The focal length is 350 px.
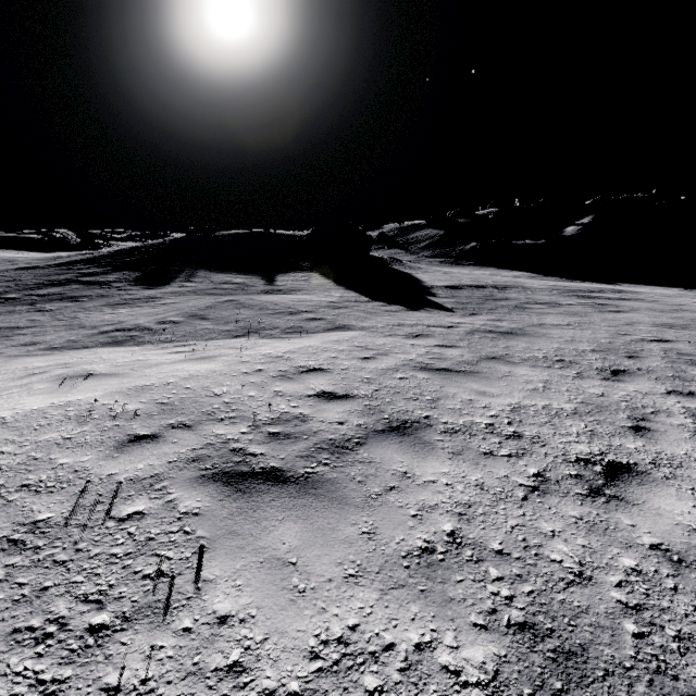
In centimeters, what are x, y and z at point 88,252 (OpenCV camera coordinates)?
(-3016, -1107, 4047)

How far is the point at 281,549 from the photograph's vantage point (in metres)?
2.40

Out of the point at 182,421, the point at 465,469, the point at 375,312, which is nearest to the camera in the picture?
the point at 465,469

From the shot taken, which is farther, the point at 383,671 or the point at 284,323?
the point at 284,323

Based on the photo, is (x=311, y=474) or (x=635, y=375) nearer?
(x=311, y=474)

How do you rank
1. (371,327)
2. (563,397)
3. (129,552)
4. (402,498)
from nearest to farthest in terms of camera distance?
(129,552)
(402,498)
(563,397)
(371,327)

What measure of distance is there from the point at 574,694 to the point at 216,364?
215 inches

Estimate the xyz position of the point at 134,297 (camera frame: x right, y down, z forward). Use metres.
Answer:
(-9.34, -2.21, 15.21)

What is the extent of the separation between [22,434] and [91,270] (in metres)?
22.3

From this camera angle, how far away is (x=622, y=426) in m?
4.48

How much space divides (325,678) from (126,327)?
421 inches

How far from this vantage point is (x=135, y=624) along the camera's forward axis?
6.09 ft

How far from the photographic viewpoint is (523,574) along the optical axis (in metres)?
2.33

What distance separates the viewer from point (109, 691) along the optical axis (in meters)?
1.58

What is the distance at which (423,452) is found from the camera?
12.1 feet

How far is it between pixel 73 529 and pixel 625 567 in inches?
152

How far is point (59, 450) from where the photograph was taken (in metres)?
3.25

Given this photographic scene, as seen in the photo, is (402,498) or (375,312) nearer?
(402,498)

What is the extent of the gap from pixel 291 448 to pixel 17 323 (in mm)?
13627

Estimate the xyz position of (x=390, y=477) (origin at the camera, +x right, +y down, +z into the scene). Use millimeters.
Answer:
(402, 1216, 3256)

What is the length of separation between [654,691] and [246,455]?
10.2 feet

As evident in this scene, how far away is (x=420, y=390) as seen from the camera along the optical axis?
17.5 ft

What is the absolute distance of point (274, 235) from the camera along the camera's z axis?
96.7ft
